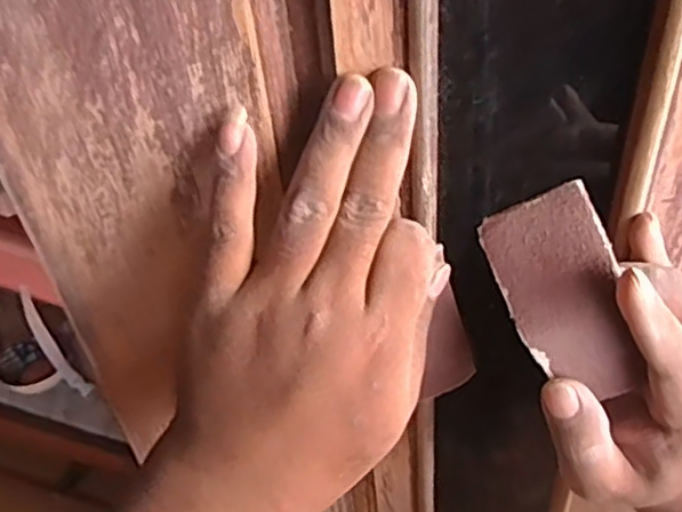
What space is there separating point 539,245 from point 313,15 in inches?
4.65

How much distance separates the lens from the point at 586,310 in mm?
280

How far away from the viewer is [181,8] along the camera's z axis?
0.26 m

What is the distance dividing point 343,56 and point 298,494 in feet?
0.53

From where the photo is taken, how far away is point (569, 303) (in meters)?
0.28

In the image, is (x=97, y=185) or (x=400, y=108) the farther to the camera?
(x=97, y=185)

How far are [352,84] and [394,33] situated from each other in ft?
0.07

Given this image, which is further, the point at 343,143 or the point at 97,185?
the point at 97,185

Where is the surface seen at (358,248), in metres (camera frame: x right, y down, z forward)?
(0.007, -0.003, 0.277)

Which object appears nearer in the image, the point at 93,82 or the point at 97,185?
the point at 93,82

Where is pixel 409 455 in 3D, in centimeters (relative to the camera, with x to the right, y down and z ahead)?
(4.1, 11.7, 43.6)

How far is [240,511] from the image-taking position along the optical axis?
28.1 centimetres

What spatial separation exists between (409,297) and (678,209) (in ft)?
0.42

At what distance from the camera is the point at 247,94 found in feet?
0.90

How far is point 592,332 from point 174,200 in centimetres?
17.3

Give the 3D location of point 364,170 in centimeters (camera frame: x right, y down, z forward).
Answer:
(1.0, -3.1, 27.6)

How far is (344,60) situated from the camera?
0.874 feet

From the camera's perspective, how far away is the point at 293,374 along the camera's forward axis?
275mm

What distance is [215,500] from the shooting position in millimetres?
279

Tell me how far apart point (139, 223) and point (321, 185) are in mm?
83

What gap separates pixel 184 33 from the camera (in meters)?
0.26
